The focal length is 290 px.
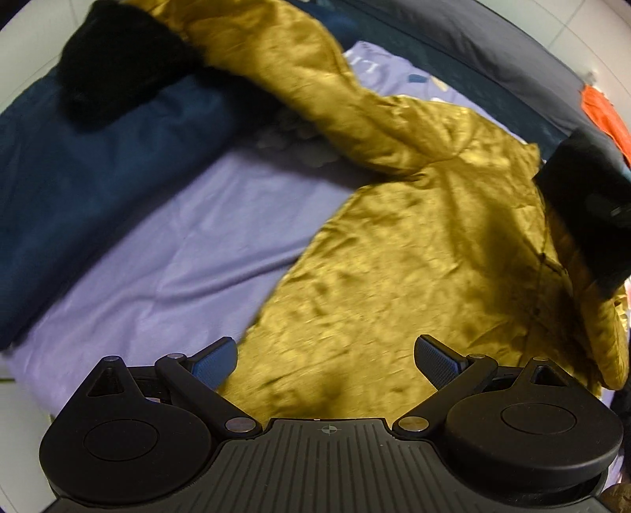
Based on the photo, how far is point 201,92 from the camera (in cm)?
22.6

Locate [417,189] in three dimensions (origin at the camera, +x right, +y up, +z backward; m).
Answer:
(0.090, 0.075, -0.266)

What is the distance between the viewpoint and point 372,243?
241mm

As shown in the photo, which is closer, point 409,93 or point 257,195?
point 257,195

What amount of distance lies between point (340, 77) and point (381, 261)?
16.9cm

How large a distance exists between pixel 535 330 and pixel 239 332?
316mm

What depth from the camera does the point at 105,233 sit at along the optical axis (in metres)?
0.205

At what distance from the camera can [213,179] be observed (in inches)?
10.94

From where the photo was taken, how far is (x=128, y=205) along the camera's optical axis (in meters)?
0.209

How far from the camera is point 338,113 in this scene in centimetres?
22.4

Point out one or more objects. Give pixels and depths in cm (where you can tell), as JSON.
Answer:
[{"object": "lilac bedsheet", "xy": [166, 251], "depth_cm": 24.5}, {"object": "black furry cuff", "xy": [114, 63]}, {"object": "golden jacket", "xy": [413, 251], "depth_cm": 25.4}, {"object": "dark blue cover", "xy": [86, 169], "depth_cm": 17.9}]

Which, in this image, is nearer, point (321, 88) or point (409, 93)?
point (321, 88)

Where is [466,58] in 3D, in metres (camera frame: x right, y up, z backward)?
(0.426, 0.622, -0.632)

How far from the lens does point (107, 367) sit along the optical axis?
76mm

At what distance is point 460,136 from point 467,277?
0.191m

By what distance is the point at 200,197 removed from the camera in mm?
269

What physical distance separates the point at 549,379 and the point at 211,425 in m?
0.107

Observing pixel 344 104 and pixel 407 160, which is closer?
pixel 344 104
